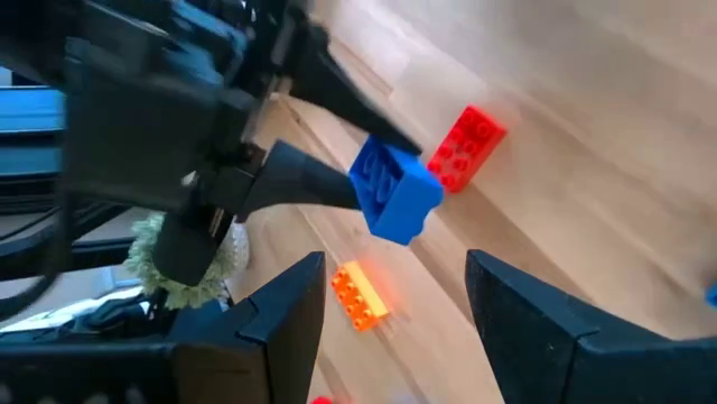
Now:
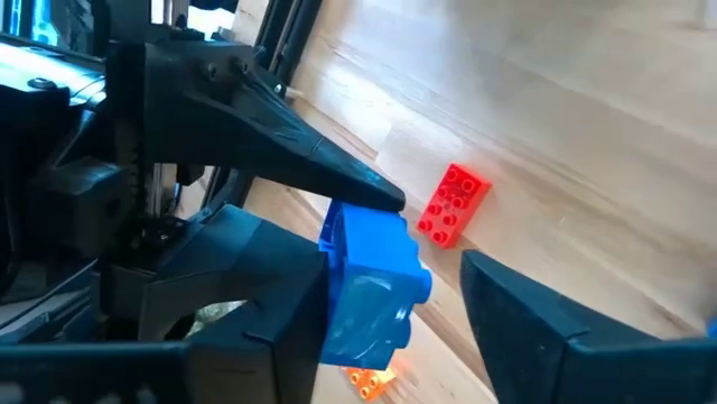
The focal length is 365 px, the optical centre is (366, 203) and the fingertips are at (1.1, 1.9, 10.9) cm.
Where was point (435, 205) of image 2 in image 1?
[446, 148]
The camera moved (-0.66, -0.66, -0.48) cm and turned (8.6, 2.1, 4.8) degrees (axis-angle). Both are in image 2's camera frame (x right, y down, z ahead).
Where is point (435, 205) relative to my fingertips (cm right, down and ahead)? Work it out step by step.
Match in image 1: (446, 148)
Lens distortion: small
Without the rotation = (446, 148) rotated by (-8.6, -2.1, -4.8) degrees = (429, 198)
Shift in y = 198 - 205 = -7 px, too small to triangulate
Depth by eye ≈ 29.4 cm
Right of the camera = (x - centre x) × depth / focal length = (435 - 366) × 29.4 / 365 = 5.6 cm
Down from the camera = (y - centre y) × depth / focal length = (205 - 203) × 29.4 / 365 = 0.2 cm
Offset = (right, down, depth) - fingertips = (5.6, 0.2, 29.4) - (1.1, 1.9, 10.9) = (4.5, -1.7, 18.5) cm
Between the fingers? no
